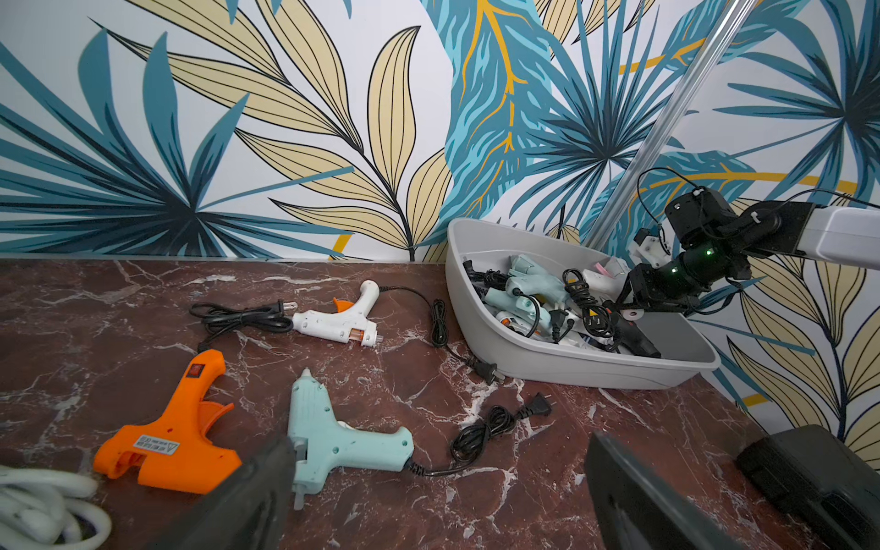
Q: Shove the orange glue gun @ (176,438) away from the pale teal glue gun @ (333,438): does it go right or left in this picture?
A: left
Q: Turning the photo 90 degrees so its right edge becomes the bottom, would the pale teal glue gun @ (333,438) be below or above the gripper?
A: above
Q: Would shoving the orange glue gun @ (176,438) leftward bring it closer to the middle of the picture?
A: no
